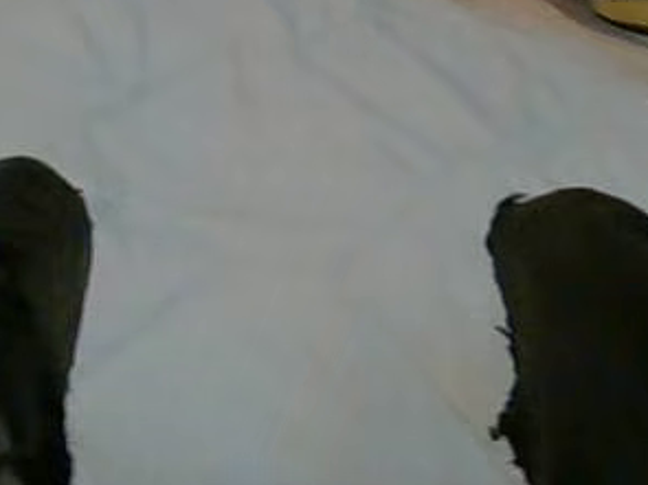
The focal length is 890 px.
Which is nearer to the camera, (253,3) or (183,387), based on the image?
(183,387)

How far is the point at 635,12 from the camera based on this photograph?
42.7cm

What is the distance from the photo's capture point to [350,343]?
310 millimetres

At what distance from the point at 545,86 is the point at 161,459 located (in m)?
0.239

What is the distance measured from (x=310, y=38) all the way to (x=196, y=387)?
187mm

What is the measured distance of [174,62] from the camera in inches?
15.10

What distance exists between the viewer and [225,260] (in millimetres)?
320

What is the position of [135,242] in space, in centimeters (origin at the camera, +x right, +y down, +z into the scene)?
(-6.9, 0.0, 31.8)

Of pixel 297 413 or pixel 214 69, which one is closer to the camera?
pixel 297 413

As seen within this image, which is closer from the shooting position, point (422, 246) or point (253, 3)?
point (422, 246)

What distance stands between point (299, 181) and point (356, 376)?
84 millimetres

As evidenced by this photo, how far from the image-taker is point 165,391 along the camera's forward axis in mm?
289

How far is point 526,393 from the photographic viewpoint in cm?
9.6

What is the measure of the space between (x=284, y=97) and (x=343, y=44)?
0.049 meters

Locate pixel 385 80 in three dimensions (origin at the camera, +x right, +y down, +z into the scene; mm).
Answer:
(27, -73, 395)

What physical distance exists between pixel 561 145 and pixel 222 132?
0.466 feet

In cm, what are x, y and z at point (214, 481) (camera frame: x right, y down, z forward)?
(-3.5, 7.3, 28.1)

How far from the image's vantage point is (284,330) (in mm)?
308

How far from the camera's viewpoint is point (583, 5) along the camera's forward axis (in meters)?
0.453

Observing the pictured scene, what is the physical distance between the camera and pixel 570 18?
1.461 ft

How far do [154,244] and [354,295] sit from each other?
7.4 centimetres
